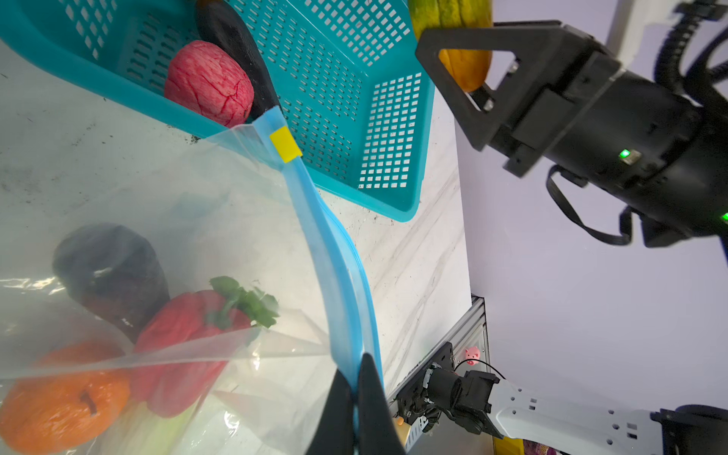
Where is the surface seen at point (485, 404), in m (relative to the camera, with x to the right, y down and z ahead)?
(0.213, 0.282, 0.427)

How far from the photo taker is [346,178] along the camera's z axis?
38.8cm

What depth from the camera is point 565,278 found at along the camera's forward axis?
1.996 feet

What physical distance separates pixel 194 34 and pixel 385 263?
0.378 meters

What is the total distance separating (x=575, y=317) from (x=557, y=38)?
716 mm

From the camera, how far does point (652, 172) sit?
0.144 meters

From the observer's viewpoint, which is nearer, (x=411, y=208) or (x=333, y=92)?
(x=411, y=208)

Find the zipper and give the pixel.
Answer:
[315, 209]

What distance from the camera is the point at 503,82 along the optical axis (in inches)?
5.83

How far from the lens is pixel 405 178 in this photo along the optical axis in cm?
35.1

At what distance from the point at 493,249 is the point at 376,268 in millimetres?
425

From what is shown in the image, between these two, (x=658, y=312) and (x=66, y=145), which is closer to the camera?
(x=66, y=145)

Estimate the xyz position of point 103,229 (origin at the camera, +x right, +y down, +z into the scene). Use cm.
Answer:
(-20.6, 0.4, 20.8)

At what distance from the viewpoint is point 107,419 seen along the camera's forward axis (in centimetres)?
18.0

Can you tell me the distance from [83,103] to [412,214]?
1.066 ft

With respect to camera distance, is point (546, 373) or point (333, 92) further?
point (546, 373)

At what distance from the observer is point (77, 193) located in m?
0.202

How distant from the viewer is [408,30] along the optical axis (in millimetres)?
353
